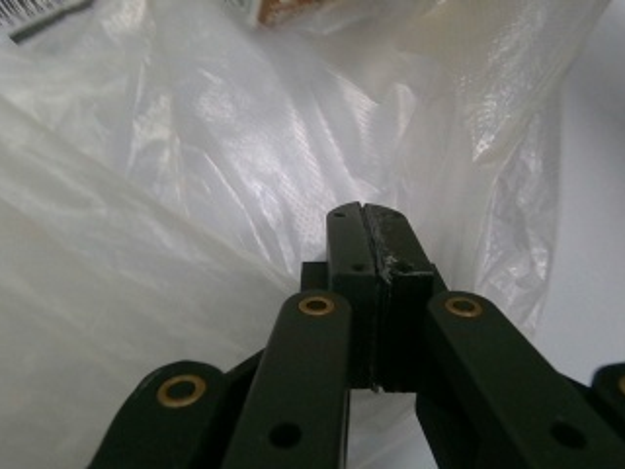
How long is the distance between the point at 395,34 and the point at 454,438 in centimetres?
13.9

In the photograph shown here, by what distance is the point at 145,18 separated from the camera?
5.13 inches

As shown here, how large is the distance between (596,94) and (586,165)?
41 mm

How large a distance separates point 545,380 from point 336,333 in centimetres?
3.0

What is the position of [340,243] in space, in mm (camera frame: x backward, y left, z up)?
(-91, -6, -2)

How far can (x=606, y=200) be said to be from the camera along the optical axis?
15.6 centimetres

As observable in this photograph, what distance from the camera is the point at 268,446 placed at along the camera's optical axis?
0.05 m

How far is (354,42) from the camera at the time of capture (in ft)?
0.49

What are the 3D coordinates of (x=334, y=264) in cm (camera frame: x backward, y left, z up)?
(-8.3, -0.4, -0.6)

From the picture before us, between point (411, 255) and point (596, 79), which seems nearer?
point (411, 255)

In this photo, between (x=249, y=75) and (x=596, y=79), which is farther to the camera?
(x=596, y=79)

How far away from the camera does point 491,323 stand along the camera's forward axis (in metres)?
0.07

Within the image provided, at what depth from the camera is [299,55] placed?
0.467ft

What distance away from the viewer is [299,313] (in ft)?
0.24

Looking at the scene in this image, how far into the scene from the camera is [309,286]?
9.0cm

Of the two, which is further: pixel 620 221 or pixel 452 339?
pixel 620 221

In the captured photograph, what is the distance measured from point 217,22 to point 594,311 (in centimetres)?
15.2
